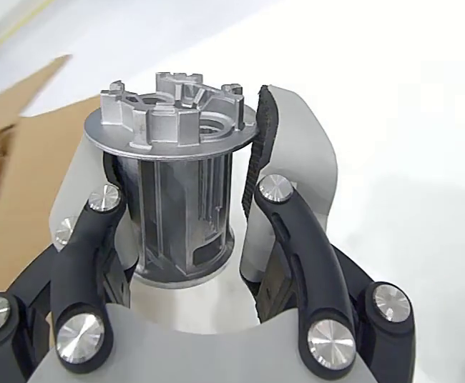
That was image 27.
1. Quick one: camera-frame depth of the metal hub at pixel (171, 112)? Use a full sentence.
Measured from the camera, the metal hub at pixel (171, 112) is 3.5 inches away.
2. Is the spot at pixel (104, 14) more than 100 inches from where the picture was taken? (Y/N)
N
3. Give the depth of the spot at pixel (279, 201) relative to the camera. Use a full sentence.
As far as I can tell, the spot at pixel (279, 201) is 3.3 inches from the camera.
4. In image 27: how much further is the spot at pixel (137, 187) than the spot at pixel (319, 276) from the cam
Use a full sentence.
The spot at pixel (137, 187) is more remote from the camera than the spot at pixel (319, 276) by 0.9 inches.
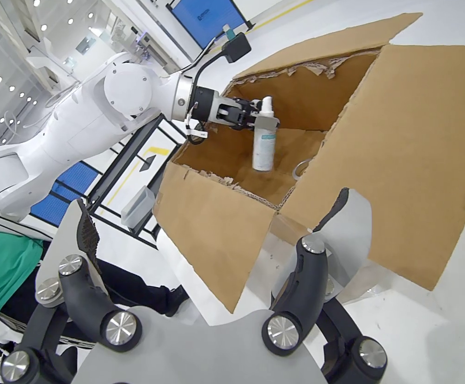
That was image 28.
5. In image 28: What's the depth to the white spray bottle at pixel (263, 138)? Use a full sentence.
The depth of the white spray bottle at pixel (263, 138) is 15.2 inches.
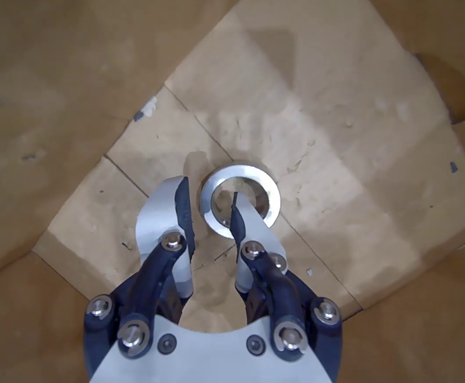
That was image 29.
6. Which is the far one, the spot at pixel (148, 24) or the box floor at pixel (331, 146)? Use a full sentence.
Ranking the spot at pixel (148, 24) and the box floor at pixel (331, 146) by depth, the farther comes out as the box floor at pixel (331, 146).
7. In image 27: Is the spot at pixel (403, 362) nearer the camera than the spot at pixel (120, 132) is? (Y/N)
Y
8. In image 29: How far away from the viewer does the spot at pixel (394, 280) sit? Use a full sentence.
The distance between the camera and the spot at pixel (394, 280) comes out to 6.3 inches.
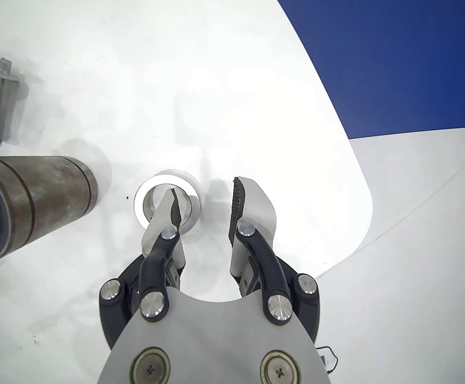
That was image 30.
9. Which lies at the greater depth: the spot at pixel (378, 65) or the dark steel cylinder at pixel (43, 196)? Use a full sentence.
In terms of distance to the camera, between the spot at pixel (378, 65) and the dark steel cylinder at pixel (43, 196) the larger belongs to the spot at pixel (378, 65).
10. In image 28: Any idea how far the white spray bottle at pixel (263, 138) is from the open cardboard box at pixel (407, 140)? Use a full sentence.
distance from the white spray bottle at pixel (263, 138) to the open cardboard box at pixel (407, 140) is roughly 8.9 inches
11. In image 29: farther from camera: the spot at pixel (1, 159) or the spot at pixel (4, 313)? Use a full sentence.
Of the spot at pixel (1, 159) and the spot at pixel (4, 313), the one with the larger depth is the spot at pixel (4, 313).
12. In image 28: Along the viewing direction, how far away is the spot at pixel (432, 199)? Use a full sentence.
The distance between the camera and the spot at pixel (432, 199) comes out to 6.4 inches.
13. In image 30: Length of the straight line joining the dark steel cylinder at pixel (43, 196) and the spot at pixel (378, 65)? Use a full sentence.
Measured point to point, the dark steel cylinder at pixel (43, 196) and the spot at pixel (378, 65) are 13.4 inches apart.
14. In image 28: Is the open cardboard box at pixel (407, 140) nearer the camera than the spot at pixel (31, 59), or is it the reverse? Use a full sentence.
Between the open cardboard box at pixel (407, 140) and the spot at pixel (31, 59), the one that comes first in depth is the open cardboard box at pixel (407, 140).
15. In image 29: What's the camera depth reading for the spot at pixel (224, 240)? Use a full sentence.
Measured from the camera, the spot at pixel (224, 240) is 6.0 inches away.
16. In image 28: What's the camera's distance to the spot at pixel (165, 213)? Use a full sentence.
The distance between the lens and the spot at pixel (165, 213) is 15.4 inches.
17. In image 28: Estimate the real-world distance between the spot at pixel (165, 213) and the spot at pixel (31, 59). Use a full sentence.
distance from the spot at pixel (165, 213) to the spot at pixel (31, 59) is roughly 237.5 inches
